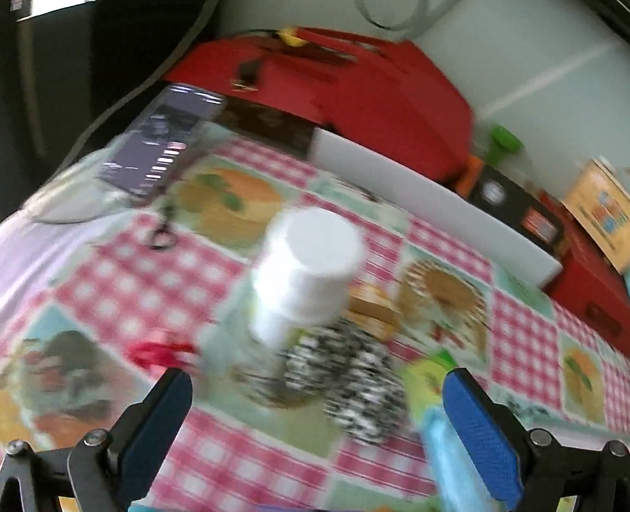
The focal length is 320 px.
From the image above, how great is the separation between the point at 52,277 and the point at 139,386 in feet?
0.410

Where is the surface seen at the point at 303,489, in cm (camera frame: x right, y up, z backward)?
(-0.7, -14.8, -16.4)

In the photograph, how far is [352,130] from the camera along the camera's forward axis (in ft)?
1.362

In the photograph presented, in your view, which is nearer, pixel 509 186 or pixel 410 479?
pixel 410 479

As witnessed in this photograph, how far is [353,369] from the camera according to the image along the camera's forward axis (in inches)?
7.73

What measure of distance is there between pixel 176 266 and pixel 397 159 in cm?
31.1

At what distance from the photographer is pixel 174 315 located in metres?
0.223

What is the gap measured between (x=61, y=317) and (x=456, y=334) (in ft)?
1.142

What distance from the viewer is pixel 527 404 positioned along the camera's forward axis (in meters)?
0.245

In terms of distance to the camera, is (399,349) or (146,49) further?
(146,49)

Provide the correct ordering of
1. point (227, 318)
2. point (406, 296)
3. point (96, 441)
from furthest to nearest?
point (406, 296) > point (227, 318) > point (96, 441)

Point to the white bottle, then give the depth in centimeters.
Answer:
(306,273), 15.7 centimeters

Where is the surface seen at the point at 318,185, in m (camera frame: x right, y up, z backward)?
(0.005, 0.084, -0.373)

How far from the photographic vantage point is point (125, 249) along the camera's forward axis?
246mm

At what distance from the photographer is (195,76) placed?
0.456 metres

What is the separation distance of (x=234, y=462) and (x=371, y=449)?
0.096 m

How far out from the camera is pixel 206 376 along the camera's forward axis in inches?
7.94

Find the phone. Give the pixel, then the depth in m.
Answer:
(161, 149), 0.305 m

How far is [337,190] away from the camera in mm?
374
